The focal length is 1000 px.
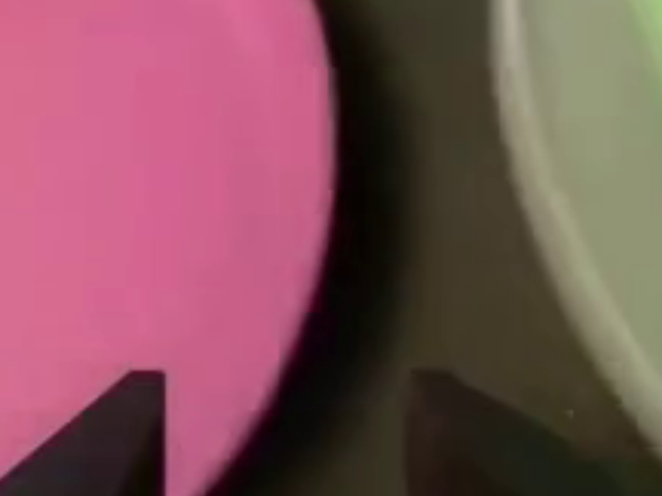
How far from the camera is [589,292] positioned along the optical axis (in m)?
0.175

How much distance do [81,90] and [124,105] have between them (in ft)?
0.050

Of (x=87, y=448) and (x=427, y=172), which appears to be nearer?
(x=87, y=448)

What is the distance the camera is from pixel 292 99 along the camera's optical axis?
0.712 ft

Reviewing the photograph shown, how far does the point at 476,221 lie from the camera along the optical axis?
0.685 feet

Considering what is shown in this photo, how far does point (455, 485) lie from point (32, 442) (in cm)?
17.4

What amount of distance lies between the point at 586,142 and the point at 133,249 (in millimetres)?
112

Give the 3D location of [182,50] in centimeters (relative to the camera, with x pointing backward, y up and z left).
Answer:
(-24.0, 4.8, 3.7)

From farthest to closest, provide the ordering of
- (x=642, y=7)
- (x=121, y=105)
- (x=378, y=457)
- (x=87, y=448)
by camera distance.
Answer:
1. (x=121, y=105)
2. (x=378, y=457)
3. (x=642, y=7)
4. (x=87, y=448)

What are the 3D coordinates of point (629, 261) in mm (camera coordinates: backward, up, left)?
(-170, -2, -48)

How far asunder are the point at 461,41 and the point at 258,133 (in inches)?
1.89

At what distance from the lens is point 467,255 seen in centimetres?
20.8

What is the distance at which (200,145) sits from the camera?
23.4cm

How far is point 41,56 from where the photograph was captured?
0.259 m

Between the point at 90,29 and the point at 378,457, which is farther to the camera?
the point at 90,29

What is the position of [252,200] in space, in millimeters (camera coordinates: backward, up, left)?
(-225, 11, 18)

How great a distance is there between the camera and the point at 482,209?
0.208 meters

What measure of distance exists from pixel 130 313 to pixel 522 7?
0.113 m

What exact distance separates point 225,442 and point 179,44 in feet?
0.329

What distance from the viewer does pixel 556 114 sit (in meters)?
0.181

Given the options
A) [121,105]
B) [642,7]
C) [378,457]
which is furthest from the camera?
[121,105]

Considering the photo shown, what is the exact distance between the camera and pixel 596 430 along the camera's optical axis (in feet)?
0.634
